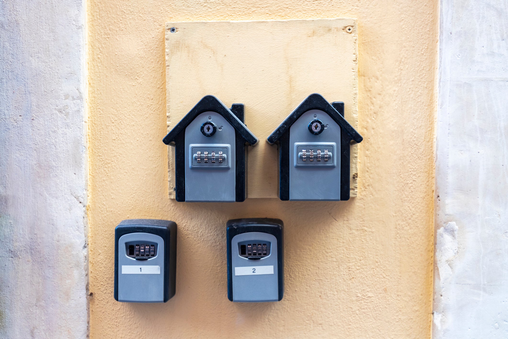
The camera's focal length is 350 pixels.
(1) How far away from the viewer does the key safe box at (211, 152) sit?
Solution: 48.6 cm
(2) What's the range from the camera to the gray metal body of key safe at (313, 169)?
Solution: 49.0 cm
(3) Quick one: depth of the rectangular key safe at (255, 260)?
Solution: 52.5 cm
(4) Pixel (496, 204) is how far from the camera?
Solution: 55.3 cm
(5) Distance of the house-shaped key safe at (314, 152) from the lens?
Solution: 48.7 cm
